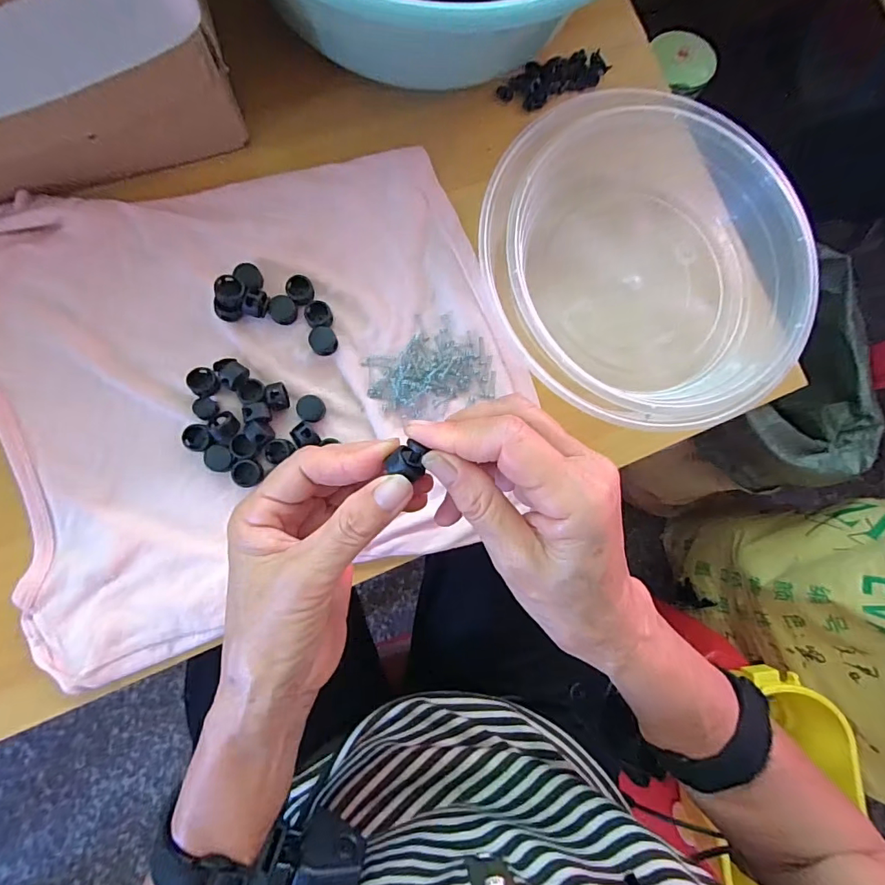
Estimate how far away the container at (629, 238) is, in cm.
32.1
